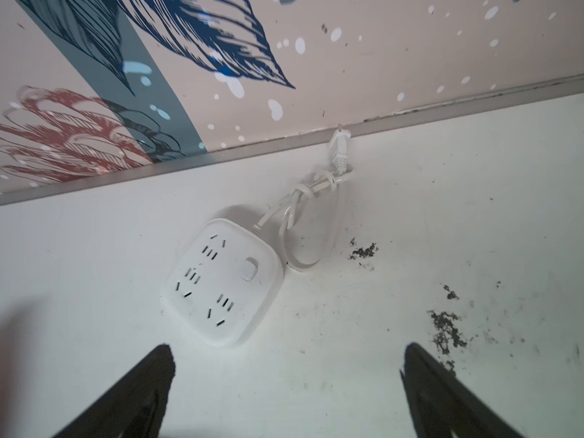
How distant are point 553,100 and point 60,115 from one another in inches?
23.31

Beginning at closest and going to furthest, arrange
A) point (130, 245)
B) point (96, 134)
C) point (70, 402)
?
point (70, 402) → point (130, 245) → point (96, 134)

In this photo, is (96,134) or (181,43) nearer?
(181,43)

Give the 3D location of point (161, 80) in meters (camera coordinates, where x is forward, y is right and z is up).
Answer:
(0.277, -0.150, 0.149)

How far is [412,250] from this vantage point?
240mm

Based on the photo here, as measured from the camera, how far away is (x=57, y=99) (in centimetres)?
28.4

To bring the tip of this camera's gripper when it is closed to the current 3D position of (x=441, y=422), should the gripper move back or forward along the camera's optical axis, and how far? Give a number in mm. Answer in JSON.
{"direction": "back", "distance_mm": 20}

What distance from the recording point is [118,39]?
24.0cm

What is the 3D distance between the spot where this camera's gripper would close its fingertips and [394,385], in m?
0.153

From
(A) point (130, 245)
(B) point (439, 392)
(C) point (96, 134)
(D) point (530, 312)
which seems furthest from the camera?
(C) point (96, 134)

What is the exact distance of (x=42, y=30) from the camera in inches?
8.96

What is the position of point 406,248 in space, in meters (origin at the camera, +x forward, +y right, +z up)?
(0.242, 0.112, -0.027)

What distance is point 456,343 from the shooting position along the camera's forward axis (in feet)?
0.669

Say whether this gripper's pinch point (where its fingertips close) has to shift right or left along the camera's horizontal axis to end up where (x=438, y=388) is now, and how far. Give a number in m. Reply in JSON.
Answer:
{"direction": "right", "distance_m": 0.045}

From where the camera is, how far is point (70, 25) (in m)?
0.227

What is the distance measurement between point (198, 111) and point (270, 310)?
246 millimetres

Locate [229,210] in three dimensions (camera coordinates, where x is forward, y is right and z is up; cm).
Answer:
(29.1, -7.4, 0.9)

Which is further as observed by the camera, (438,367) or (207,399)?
(207,399)

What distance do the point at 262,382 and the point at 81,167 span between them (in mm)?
393

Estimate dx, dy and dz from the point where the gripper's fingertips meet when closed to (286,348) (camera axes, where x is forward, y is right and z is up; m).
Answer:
(0.127, -0.003, -0.059)

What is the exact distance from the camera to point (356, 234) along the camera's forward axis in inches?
10.05

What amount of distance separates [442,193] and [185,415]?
1.024ft

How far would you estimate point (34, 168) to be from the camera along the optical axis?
1.189 ft

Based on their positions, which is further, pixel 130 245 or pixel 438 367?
pixel 130 245

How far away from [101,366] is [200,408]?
4.42 inches

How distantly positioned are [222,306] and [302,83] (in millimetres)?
250

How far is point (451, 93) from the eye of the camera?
0.323m
